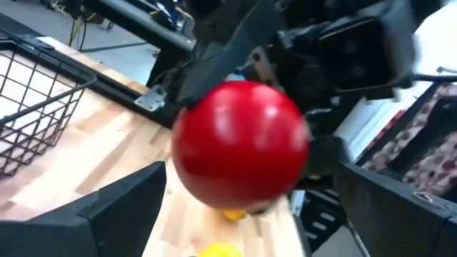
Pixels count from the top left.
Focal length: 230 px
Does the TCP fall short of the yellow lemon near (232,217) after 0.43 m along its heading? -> No.
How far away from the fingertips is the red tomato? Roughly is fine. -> 0.02 m.
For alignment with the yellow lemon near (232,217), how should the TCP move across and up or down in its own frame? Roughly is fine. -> 0.01 m to the left, then 0.22 m down.
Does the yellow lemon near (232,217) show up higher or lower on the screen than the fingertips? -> Lower.
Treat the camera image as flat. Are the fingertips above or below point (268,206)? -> Above.
